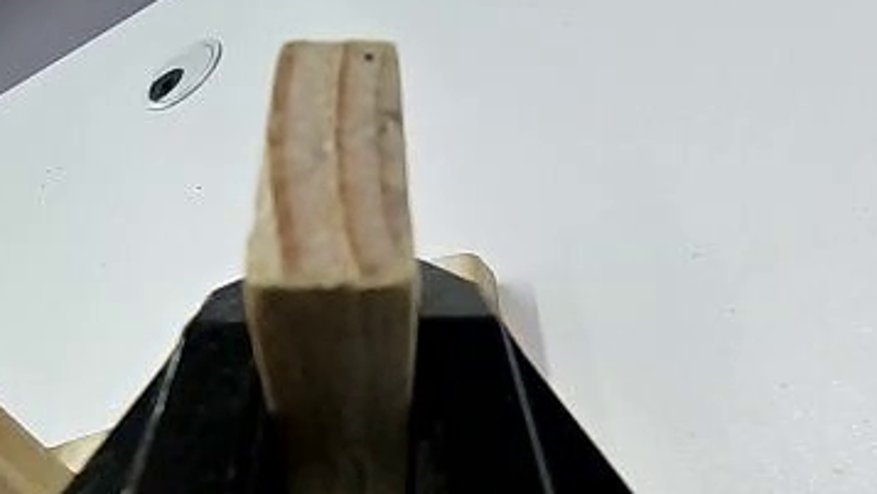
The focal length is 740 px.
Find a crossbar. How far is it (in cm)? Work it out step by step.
Location: (332, 192)
Opposite edges: (264, 392), (411, 392)
Size in the image = 411 − 264 = 147 px
Real size ≈ 1.3 cm
Distance = focal length × real size ÷ size in the image = 740 × 1.3 ÷ 147 = 6.5 cm
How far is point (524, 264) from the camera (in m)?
0.230
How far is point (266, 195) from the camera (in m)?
0.064
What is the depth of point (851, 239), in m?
0.184
